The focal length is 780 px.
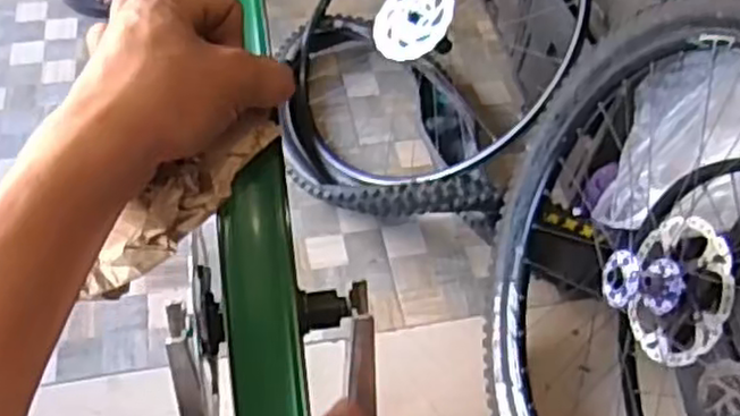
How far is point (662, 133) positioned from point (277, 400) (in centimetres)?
81.9

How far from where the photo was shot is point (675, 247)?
941 mm

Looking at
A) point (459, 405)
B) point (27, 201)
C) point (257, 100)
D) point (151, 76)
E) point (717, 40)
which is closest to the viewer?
point (27, 201)

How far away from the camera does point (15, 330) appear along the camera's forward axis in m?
0.275

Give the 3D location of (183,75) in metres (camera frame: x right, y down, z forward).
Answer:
(-0.078, -0.056, 0.324)

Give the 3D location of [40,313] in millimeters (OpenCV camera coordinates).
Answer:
(-120, 38, 285)

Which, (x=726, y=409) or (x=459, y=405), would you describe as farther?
(x=459, y=405)

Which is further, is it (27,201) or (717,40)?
(717,40)

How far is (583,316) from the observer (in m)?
1.163

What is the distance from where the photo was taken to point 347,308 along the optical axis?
2.145 ft

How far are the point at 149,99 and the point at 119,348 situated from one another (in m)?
1.005

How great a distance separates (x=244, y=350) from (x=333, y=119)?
118.6cm

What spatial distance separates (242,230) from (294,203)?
1.022m

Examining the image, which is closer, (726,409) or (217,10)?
(217,10)

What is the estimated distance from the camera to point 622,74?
101.2 cm

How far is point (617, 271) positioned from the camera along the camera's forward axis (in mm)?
903

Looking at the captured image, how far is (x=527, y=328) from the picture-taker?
3.991 ft

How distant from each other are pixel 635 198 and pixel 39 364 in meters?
0.919

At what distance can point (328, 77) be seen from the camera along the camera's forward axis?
1.599 metres

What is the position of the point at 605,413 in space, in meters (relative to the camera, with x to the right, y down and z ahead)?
(0.337, 0.292, 1.122)

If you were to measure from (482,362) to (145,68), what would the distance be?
0.960m

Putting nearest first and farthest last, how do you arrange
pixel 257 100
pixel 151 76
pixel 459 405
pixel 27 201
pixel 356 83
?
pixel 27 201 → pixel 151 76 → pixel 257 100 → pixel 459 405 → pixel 356 83

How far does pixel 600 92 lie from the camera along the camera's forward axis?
3.444ft
